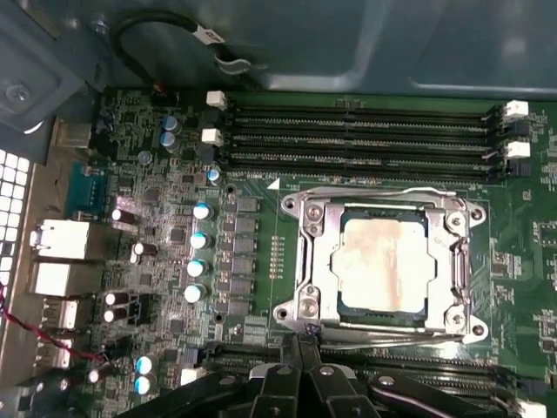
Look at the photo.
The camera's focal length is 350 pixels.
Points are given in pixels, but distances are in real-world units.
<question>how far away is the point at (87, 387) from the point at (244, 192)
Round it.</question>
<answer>0.13 m</answer>
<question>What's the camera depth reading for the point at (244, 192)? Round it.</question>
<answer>0.19 m</answer>
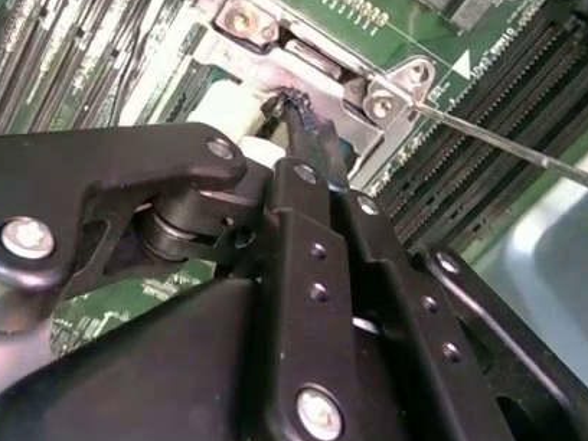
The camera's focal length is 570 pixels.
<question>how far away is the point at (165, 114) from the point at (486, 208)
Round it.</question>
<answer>0.11 m</answer>
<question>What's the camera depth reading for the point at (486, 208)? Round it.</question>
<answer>0.19 m</answer>
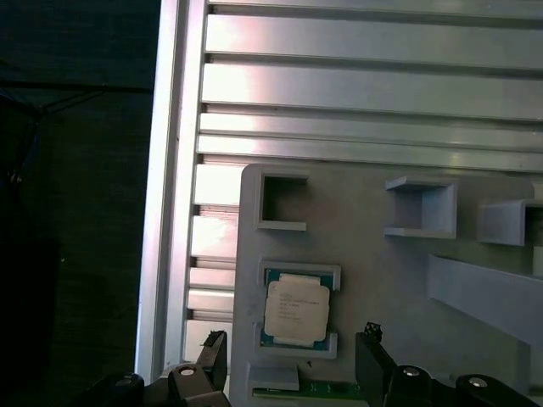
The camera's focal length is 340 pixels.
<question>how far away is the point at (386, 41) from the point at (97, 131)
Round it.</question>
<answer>1.10 m</answer>
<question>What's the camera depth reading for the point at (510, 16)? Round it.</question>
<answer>0.26 m</answer>
